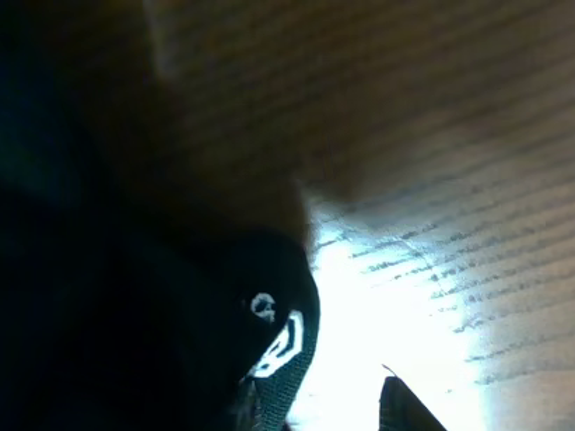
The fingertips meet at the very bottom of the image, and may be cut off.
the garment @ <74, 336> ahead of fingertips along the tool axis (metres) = 0.011
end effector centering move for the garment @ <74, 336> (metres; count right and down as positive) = -0.054, -0.012
